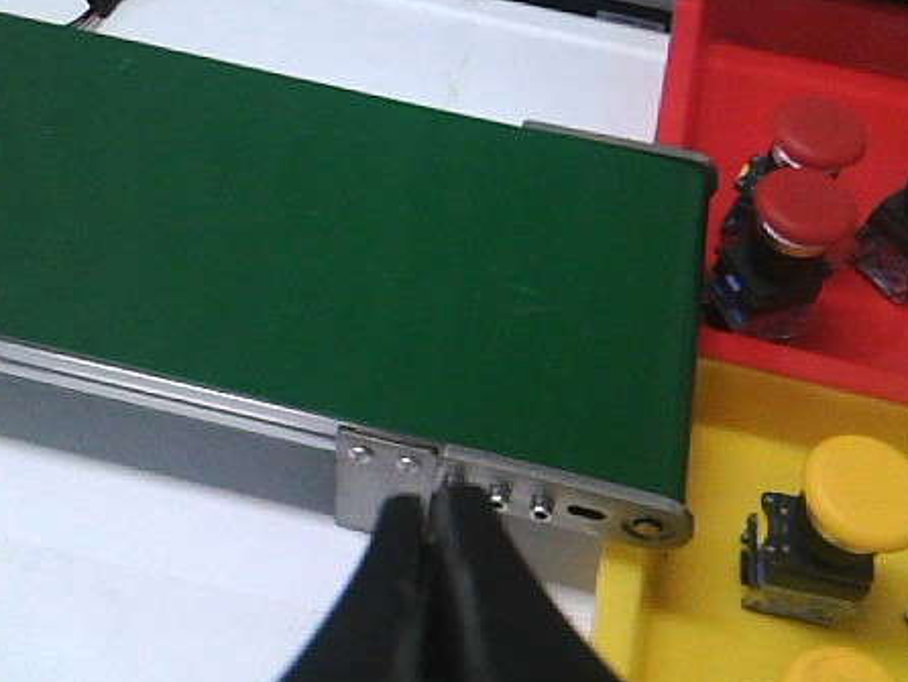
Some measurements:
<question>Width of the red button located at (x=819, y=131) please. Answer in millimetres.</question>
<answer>About 36 millimetres</answer>
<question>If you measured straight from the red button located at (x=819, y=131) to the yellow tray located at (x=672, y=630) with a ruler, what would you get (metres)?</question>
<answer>About 0.200 metres</answer>
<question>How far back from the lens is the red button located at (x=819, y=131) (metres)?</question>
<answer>About 0.398 metres</answer>
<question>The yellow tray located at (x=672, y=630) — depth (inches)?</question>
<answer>About 13.8 inches</answer>
